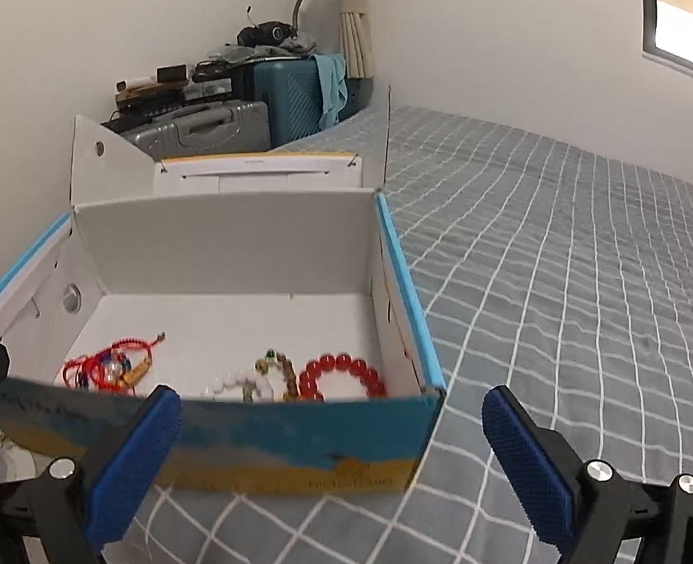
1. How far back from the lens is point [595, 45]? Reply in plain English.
80.5 cm, roughly.
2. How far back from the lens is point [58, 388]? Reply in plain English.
14.8 cm, roughly.
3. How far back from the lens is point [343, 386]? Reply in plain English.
30.3 cm, roughly.
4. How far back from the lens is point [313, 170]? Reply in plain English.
56.7 cm, roughly.
